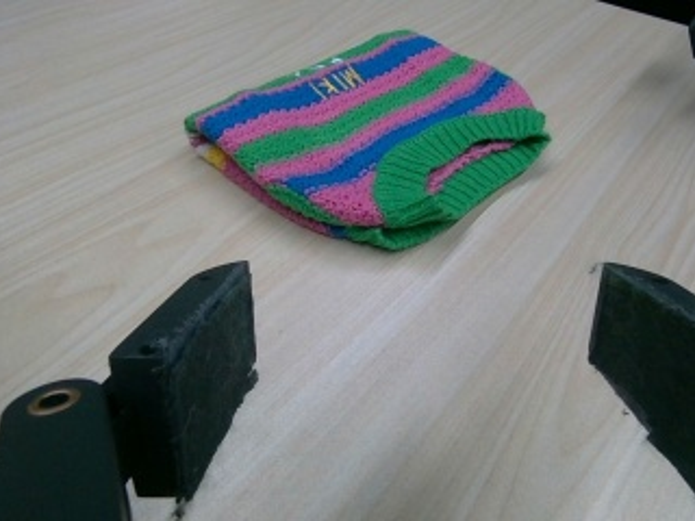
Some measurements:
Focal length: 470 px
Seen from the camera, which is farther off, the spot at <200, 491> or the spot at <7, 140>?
It's the spot at <7, 140>.
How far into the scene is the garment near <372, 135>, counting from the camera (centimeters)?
23.3 centimetres from the camera.
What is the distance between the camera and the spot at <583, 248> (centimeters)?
The spot at <583, 248> sits about 20.3 centimetres away.
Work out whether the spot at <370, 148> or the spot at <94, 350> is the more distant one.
It would be the spot at <370, 148>.
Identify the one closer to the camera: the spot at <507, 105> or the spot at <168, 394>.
The spot at <168, 394> is nearer.
